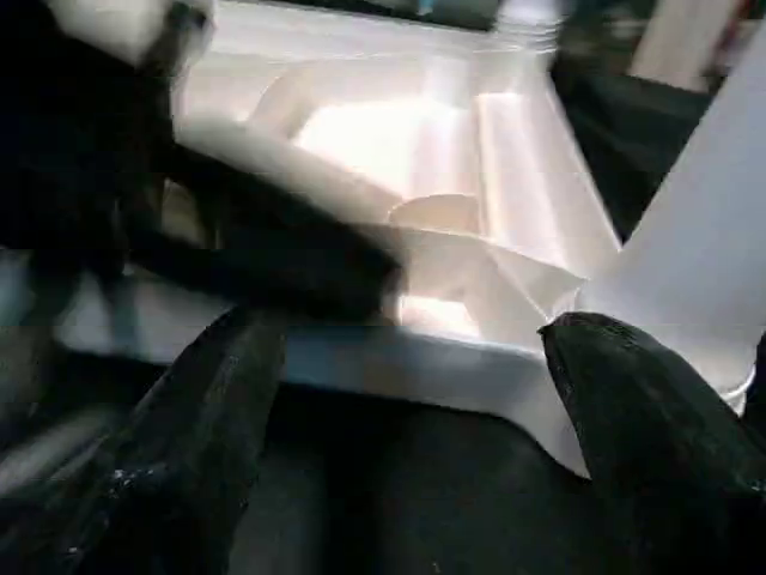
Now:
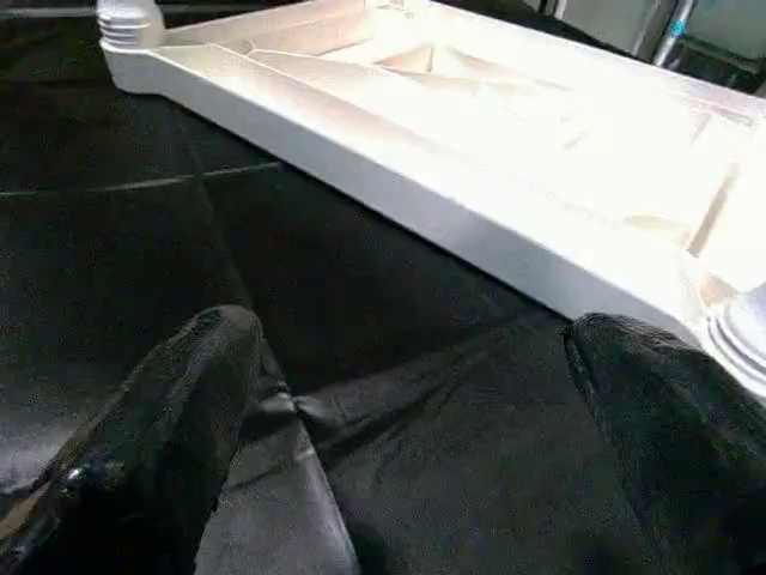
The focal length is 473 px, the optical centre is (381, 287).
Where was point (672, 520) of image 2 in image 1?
on the gripper
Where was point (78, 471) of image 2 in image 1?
on the gripper
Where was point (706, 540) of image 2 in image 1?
on the gripper
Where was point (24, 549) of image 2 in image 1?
on the gripper
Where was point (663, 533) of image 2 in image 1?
on the gripper
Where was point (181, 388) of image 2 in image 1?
on the gripper
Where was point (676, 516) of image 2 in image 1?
on the gripper
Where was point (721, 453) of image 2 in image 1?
on the gripper
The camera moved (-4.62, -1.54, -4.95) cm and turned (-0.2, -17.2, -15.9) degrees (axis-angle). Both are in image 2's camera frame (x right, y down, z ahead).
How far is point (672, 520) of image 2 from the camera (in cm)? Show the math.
Match in image 1: it moves with the camera, so can't triangulate
Depth ≈ 6.8 cm
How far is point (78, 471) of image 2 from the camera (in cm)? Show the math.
Match in image 1: it moves with the camera, so can't triangulate
Depth ≈ 5.5 cm
